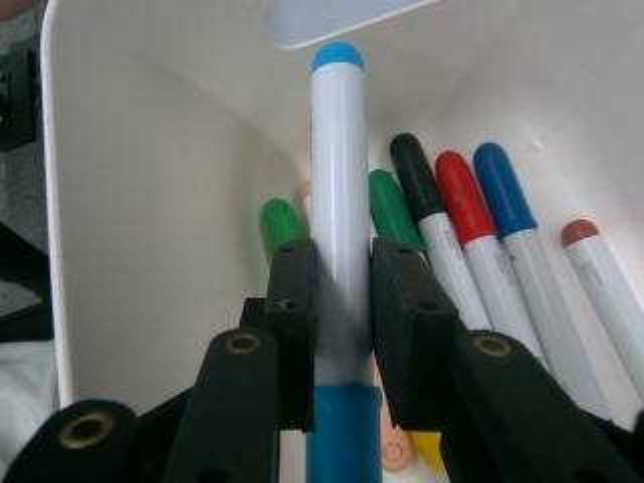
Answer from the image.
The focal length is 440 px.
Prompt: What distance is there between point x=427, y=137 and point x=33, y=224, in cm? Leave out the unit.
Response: 111.1

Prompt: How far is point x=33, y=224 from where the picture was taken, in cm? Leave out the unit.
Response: 103.1

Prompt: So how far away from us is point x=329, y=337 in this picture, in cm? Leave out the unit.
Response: 9.1

